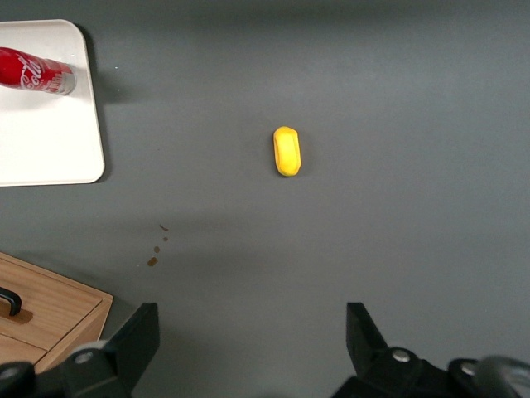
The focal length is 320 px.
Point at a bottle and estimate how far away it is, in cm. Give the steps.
Location: (36, 72)
Endpoints: (32, 91), (39, 57)
Size in the image = √((39 − 32)² + (91 − 57)²) = 35 px
Actual size ≈ 5.0 cm
Distance = focal length × actual size / size in the image = 320 × 5.0 / 35 = 45.7 cm
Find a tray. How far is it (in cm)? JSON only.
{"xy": [41, 141], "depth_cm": 55.9}
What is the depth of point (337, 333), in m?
0.642
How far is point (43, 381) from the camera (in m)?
0.094
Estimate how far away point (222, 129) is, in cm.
55.2
